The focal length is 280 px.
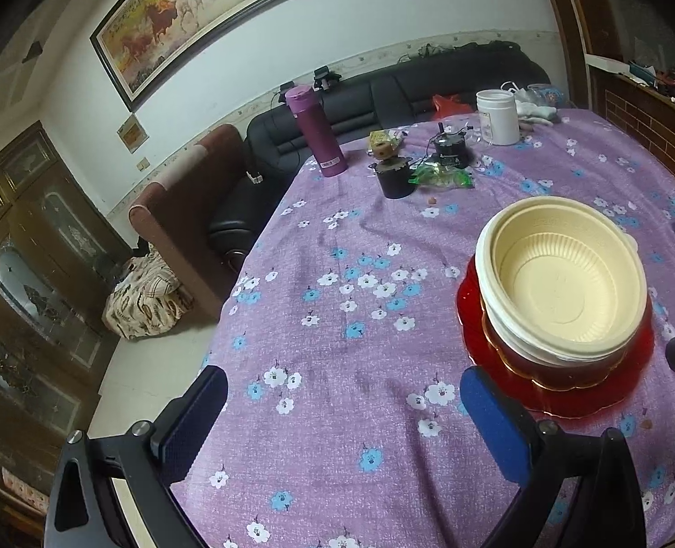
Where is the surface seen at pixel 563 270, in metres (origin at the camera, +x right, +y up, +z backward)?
(0.199, 0.006, -0.186)

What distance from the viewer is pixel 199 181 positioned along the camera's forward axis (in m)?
1.309

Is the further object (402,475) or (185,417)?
(402,475)

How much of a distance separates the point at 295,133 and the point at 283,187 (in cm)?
33.0

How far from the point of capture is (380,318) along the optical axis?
0.297 meters

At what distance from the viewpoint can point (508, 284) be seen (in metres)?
0.198

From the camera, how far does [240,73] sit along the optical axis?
1.384 m

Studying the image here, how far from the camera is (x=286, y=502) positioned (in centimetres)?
18.4

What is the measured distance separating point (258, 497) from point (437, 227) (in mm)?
386

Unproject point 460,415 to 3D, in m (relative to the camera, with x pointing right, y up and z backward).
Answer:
(0.103, -0.118, -0.194)

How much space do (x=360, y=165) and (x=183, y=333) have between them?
1737 millimetres

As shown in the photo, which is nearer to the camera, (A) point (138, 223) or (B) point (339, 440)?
(B) point (339, 440)

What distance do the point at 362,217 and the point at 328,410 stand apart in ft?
0.968

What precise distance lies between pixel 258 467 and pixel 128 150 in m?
2.714

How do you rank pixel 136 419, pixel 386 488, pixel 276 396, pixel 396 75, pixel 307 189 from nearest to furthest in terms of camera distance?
pixel 386 488
pixel 276 396
pixel 307 189
pixel 396 75
pixel 136 419

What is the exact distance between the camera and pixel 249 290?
40.8cm

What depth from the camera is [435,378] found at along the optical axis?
22.7cm

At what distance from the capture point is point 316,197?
55.3cm

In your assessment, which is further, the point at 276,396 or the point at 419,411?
the point at 276,396

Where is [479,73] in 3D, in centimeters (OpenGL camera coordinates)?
(73.6, 107.1, -103.6)

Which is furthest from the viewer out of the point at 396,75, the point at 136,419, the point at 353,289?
the point at 136,419

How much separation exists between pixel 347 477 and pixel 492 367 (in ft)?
0.491

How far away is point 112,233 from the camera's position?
2362 millimetres
